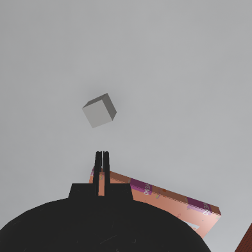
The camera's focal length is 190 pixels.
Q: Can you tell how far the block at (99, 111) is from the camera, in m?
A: 0.236
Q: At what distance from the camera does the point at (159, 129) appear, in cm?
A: 27.0
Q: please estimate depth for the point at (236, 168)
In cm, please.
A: 28.1
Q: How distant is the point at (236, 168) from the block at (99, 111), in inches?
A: 8.1
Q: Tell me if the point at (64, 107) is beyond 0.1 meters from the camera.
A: Yes.
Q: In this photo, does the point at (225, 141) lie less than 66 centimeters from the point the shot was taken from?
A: Yes.
